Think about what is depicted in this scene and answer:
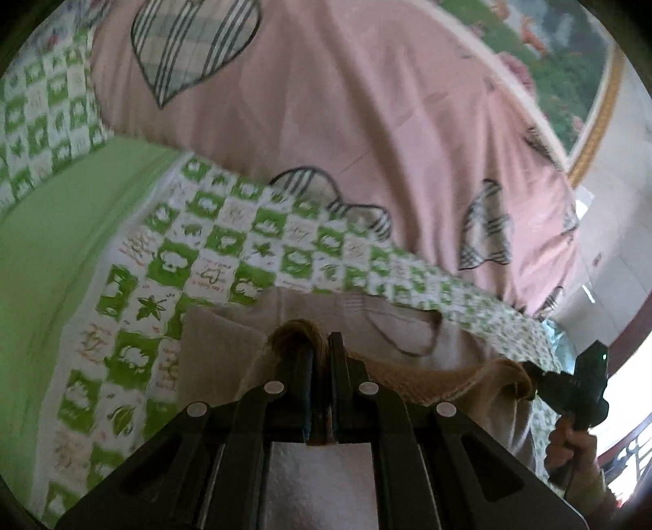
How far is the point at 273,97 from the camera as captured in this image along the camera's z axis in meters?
0.244

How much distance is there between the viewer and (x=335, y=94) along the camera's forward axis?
0.242 metres

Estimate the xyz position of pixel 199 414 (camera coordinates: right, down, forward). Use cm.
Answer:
(-3.7, 4.2, 6.2)

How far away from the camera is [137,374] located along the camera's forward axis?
12.0cm

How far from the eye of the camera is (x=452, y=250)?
1.347ft

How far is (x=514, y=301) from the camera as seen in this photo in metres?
0.502

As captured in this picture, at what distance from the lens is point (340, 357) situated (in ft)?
0.316

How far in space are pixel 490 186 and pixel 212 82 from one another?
0.438 metres

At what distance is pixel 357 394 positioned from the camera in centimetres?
7.5

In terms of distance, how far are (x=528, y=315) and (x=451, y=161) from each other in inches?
22.44

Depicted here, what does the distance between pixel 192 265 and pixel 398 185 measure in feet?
0.899

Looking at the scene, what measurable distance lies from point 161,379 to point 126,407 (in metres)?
0.033

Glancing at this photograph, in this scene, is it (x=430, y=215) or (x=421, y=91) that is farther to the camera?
(x=430, y=215)

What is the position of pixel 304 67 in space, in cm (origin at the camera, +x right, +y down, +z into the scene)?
(-2.0, -24.1, 22.1)

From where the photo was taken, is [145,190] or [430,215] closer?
[145,190]

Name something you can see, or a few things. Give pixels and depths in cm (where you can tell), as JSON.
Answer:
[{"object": "small beige garment", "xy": [228, 351]}, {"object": "green-and-white checked bedsheet", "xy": [196, 253], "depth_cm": 20.9}, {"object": "brown ribbed band", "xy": [428, 381]}, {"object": "plain green strip", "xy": [49, 228]}]

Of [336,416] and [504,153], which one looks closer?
[336,416]

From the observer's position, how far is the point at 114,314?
5.22 inches
